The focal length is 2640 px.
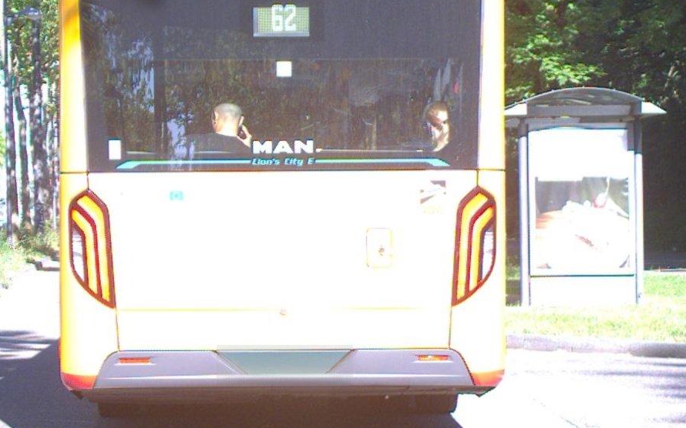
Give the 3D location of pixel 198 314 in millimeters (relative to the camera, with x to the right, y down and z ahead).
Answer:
(-790, 547, 14393)

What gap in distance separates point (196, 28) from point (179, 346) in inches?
67.9

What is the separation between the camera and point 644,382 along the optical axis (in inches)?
805

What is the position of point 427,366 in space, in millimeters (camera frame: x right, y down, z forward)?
(460, 825, 14402)

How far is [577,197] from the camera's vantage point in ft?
107

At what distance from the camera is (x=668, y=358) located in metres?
23.7

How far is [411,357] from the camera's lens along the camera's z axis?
14.4 m

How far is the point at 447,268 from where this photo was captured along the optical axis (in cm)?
1442

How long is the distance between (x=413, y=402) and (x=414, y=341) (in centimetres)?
93

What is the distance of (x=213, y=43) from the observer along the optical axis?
14.3 metres

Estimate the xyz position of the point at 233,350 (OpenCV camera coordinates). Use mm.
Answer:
(-597, 743, 14388)

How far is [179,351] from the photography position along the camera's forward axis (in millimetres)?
14375

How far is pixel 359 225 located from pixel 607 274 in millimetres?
18662

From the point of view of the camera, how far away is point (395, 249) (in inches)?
566

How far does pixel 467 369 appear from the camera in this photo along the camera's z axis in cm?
1447
